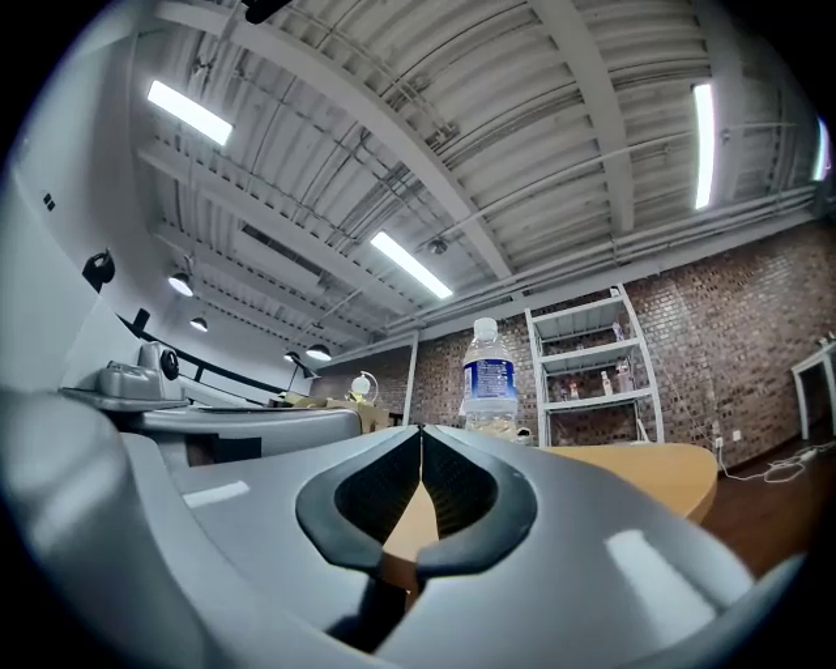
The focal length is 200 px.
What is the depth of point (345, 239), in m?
2.577
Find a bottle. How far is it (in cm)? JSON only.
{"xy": [489, 405], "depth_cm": 19.4}
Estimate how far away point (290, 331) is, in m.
5.338
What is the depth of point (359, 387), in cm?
138.1
